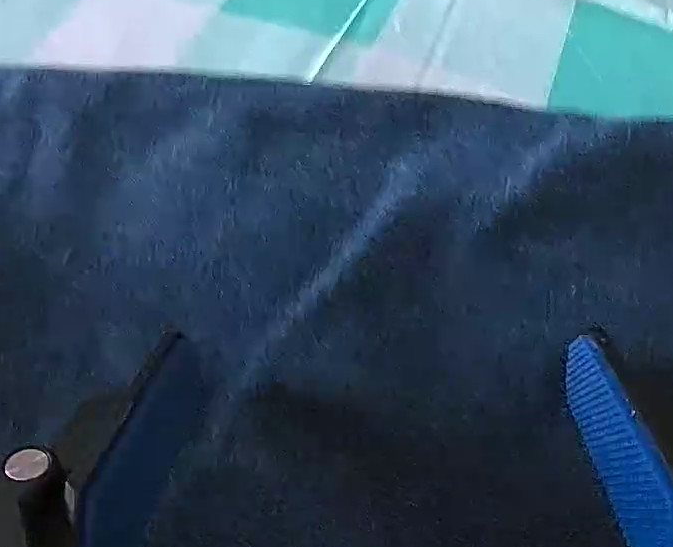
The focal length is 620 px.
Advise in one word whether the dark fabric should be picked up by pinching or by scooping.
Pinching
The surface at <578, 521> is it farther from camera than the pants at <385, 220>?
nope
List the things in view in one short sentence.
A dark blue fabric lies on a teal, white and pale pink checkered covering, with two blue-padded gripper fingers in front.
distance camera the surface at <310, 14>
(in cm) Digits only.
19
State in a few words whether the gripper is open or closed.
It is open.
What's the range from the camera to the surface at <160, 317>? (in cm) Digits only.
13
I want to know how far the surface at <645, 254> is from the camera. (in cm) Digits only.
13
